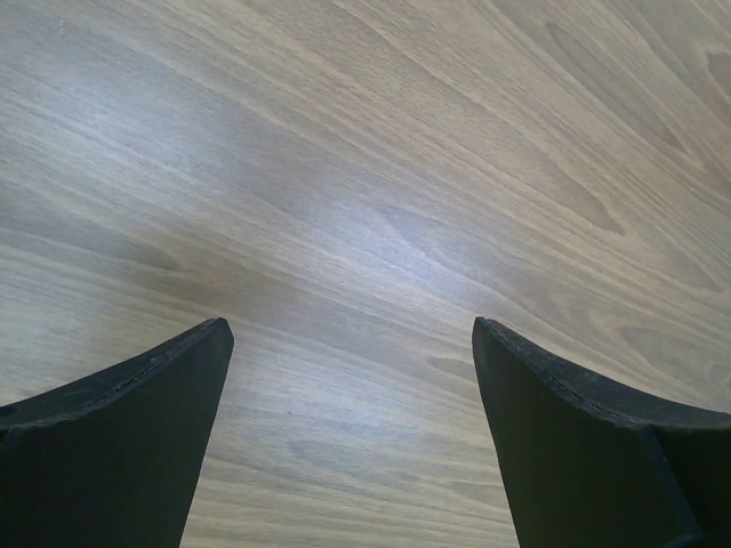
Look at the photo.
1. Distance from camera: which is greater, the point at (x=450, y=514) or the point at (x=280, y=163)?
point at (x=450, y=514)
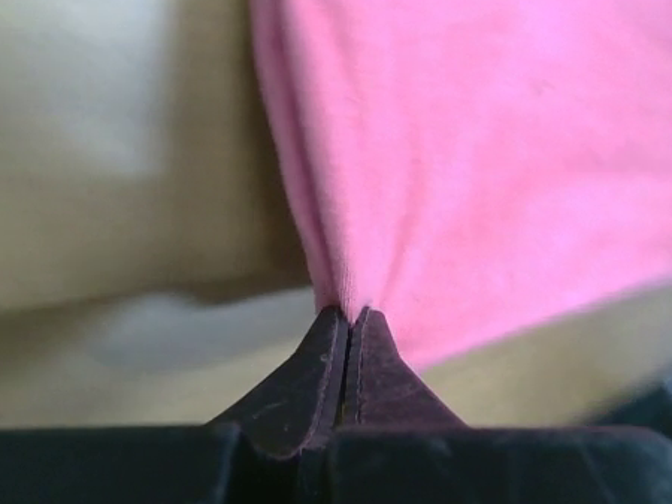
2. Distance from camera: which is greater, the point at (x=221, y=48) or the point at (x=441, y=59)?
point at (x=441, y=59)
